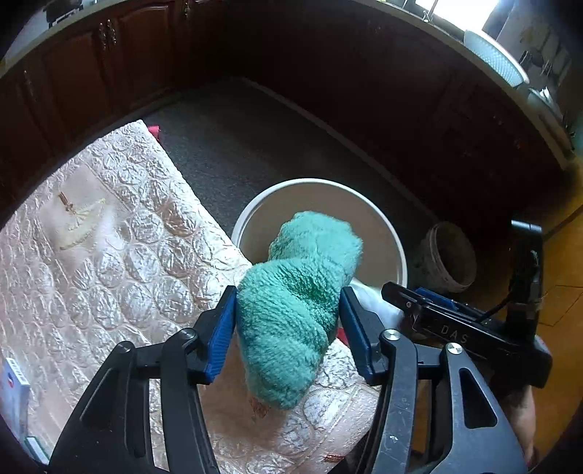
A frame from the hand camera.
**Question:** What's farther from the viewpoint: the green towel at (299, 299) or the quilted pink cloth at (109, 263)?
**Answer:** The quilted pink cloth

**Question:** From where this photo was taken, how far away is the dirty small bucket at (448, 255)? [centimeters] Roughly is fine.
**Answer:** 82 cm

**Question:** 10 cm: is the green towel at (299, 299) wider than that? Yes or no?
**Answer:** No

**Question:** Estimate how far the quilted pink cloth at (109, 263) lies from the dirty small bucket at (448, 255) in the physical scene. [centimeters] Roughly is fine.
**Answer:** 111 cm

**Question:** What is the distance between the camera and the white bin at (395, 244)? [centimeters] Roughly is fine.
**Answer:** 35 cm

